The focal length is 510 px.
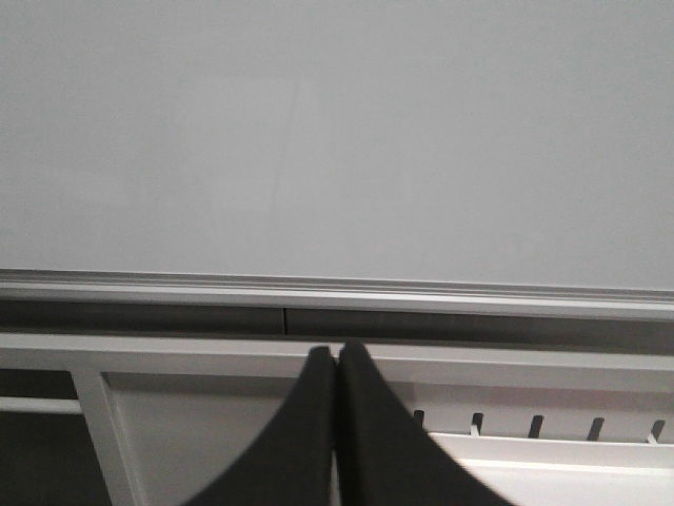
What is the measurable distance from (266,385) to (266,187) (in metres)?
0.145

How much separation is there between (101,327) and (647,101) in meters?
0.338

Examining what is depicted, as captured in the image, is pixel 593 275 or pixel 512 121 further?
pixel 593 275

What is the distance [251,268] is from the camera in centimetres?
30.3

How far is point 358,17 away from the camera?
238 mm

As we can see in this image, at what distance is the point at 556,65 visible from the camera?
0.244 metres

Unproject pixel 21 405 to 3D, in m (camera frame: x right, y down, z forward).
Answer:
(-0.223, 0.114, 0.363)

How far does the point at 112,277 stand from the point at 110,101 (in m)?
0.105

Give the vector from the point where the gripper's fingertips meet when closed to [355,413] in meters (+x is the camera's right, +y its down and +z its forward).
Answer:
(0.002, -0.004, -0.034)

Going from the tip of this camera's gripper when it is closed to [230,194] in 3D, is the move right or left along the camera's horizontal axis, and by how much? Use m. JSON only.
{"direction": "left", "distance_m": 0.061}

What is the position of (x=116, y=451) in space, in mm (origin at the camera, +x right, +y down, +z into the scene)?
(-161, 150, 373)

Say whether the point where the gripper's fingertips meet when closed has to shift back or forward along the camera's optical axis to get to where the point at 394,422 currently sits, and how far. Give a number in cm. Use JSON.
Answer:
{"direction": "back", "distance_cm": 3.7}

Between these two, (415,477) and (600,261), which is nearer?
(415,477)

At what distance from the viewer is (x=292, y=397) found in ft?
0.291

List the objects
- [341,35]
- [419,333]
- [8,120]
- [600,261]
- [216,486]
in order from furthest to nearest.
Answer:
[419,333], [600,261], [8,120], [341,35], [216,486]

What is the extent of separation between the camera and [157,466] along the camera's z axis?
1.278ft

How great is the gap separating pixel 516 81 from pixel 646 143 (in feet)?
0.243

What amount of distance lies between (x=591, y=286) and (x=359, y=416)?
25.8 cm

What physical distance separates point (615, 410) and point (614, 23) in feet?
0.818

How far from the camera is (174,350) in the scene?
1.079 ft

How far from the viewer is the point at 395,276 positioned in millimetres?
302

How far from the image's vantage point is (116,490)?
0.394m

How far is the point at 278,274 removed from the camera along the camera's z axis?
0.304 meters

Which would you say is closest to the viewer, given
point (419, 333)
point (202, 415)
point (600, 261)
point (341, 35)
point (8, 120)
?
point (341, 35)

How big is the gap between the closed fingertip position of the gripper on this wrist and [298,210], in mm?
176

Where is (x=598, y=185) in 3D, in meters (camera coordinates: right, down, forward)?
(0.134, -0.030, 0.270)

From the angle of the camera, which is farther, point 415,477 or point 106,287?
point 106,287
